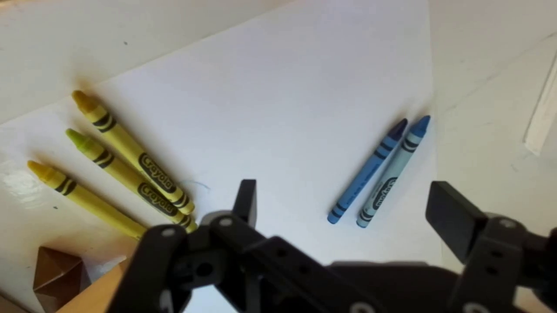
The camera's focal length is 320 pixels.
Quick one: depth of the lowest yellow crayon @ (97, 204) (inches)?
7.1
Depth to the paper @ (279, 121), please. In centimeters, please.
17.3
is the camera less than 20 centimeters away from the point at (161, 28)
yes
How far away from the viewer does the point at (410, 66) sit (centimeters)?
16.7
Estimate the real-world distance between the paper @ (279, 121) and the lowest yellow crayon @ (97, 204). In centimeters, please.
11.2
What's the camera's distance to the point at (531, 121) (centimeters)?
20.3
